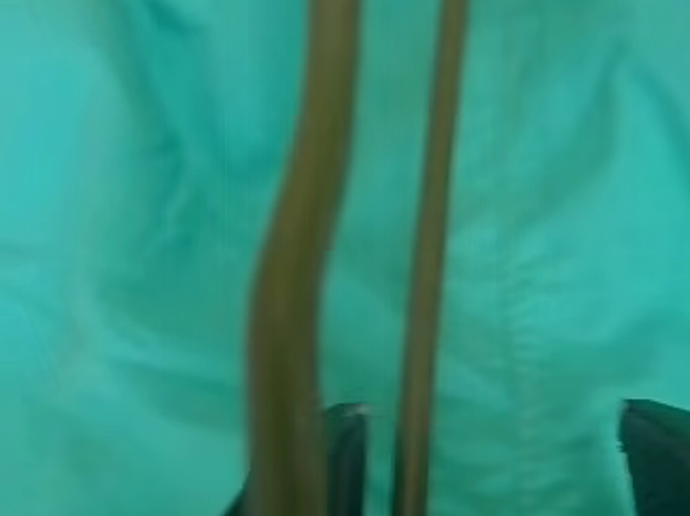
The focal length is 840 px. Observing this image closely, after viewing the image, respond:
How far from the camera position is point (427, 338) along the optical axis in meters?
0.139

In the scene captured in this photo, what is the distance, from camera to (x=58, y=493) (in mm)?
132

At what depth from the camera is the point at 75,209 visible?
0.515ft

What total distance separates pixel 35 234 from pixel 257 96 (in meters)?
0.049

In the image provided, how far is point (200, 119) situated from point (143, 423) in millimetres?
66

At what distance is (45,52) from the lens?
6.57 inches

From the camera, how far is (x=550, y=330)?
4.92 inches

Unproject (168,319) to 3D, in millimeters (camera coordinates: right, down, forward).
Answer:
(-29, 11, 142)

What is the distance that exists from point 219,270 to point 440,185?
42mm

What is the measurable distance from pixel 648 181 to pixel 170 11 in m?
0.103

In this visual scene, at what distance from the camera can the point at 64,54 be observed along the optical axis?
0.166m

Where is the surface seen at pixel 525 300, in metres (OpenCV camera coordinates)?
(0.028, 0.007, 0.128)

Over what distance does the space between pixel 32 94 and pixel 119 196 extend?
2.8 centimetres

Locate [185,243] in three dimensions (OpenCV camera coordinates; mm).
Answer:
(-28, -2, 152)

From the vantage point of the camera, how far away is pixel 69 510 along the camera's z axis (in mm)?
130

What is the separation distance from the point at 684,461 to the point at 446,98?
3.43 inches

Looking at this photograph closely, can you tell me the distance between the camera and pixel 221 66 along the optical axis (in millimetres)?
174

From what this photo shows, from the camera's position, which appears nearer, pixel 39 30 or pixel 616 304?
pixel 616 304

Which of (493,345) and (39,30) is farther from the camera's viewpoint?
(39,30)

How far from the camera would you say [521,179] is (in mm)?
138
